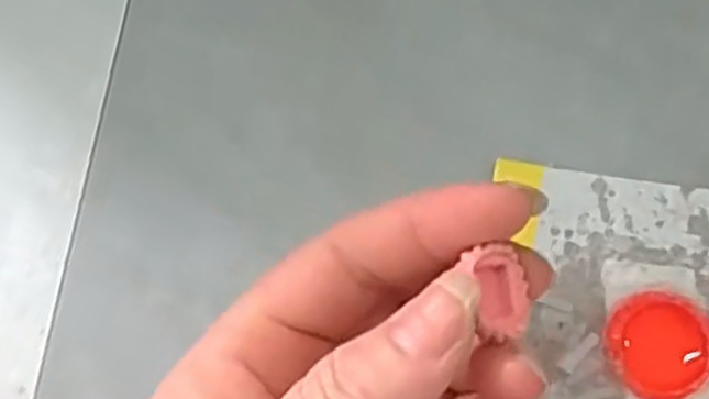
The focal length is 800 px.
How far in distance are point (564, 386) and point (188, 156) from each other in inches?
5.05

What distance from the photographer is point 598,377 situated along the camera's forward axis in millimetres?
217

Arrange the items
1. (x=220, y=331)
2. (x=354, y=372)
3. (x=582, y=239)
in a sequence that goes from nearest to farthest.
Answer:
(x=354, y=372) < (x=220, y=331) < (x=582, y=239)

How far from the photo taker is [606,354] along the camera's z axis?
0.218m

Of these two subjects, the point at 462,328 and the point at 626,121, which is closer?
the point at 462,328

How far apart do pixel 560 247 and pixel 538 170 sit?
2.4cm

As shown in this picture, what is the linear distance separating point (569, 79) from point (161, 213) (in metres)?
0.131

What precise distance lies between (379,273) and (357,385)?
30mm

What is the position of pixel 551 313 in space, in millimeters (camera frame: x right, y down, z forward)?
(56, 33, 225)

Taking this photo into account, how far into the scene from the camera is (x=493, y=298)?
173 mm

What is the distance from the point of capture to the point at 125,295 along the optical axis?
23.4 cm

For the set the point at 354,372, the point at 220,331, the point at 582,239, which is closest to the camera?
the point at 354,372

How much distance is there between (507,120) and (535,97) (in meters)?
0.013

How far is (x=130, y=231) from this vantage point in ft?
0.788

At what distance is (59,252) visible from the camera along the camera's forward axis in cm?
24.2

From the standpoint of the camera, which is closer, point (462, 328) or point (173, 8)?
point (462, 328)

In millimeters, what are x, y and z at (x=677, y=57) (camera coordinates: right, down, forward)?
(103, -45, 249)

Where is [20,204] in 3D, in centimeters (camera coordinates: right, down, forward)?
(-9.8, 0.2, 24.6)

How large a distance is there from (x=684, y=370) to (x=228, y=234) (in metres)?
0.134

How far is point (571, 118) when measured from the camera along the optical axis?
246mm

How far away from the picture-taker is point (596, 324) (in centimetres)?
22.2

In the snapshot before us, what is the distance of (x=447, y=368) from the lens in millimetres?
157

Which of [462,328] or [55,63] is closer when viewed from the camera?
[462,328]
